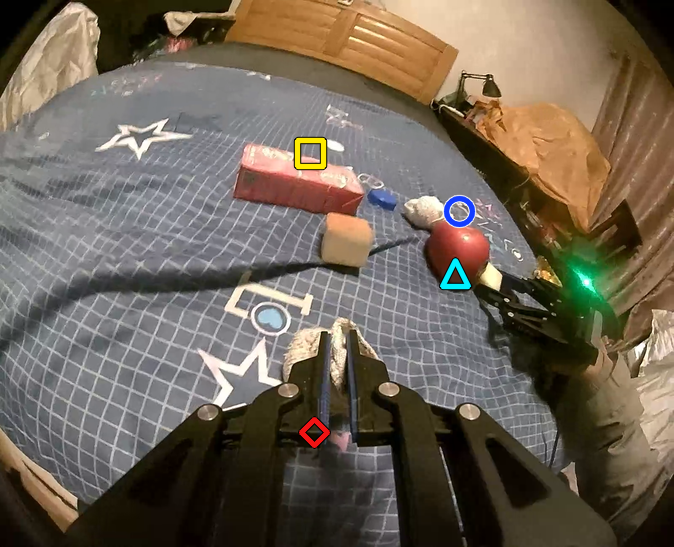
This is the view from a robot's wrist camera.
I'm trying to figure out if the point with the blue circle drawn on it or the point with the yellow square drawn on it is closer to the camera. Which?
the point with the yellow square drawn on it
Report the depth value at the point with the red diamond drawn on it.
2.6 in
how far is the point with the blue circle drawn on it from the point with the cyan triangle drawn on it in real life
8.5 in
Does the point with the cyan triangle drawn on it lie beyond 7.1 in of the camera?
yes
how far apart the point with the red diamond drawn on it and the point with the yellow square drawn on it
14.9 in
